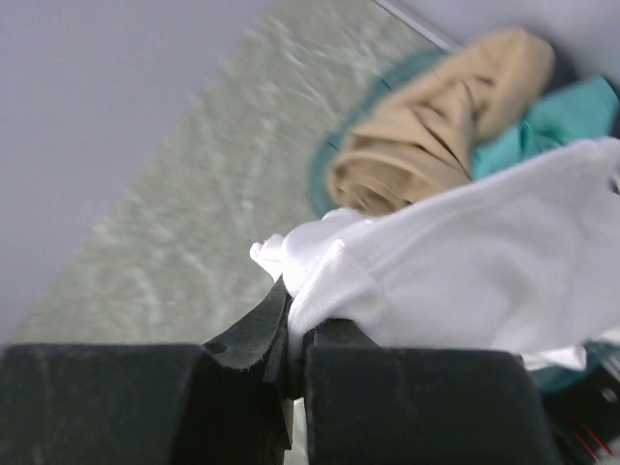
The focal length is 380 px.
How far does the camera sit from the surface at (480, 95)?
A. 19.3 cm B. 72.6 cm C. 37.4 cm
C.
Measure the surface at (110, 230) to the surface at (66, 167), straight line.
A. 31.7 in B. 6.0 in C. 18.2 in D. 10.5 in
B.
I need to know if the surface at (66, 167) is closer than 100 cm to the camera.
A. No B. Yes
B.
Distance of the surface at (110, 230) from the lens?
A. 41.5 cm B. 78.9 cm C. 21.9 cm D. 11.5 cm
B.
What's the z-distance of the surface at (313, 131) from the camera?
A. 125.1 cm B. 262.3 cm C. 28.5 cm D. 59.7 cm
D.
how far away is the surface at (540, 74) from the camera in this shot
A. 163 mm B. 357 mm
B.
